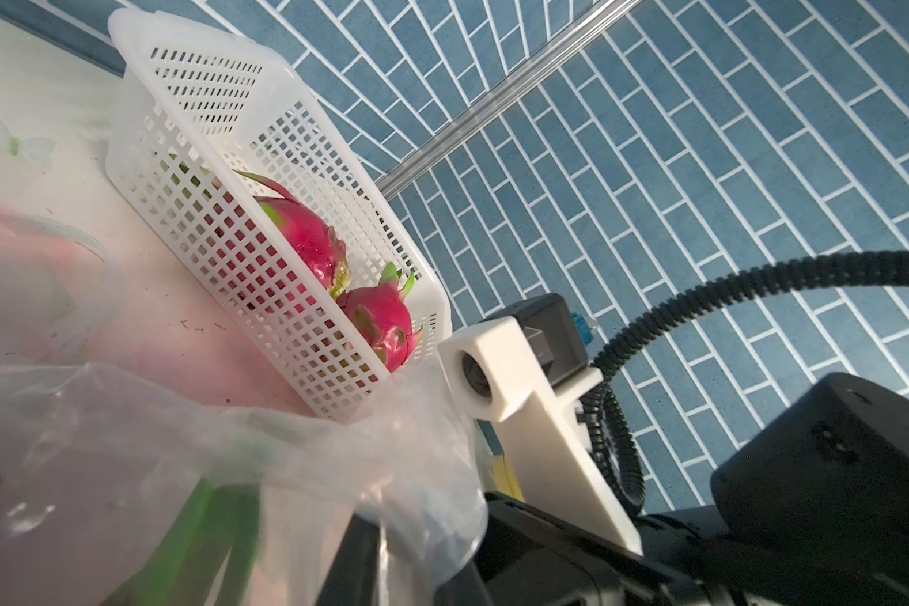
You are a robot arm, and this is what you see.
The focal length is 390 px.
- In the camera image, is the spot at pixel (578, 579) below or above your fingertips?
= below
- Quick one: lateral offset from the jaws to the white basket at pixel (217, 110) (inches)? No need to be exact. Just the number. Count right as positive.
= -7
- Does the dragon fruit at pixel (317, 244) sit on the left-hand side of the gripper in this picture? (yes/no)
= yes
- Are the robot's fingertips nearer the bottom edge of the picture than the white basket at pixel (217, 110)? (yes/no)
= yes
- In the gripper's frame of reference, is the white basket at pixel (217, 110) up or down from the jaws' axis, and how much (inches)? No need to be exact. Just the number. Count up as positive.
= 2
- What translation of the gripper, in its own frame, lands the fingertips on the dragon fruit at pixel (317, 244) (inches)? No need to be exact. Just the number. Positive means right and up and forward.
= [-3, -1, 9]
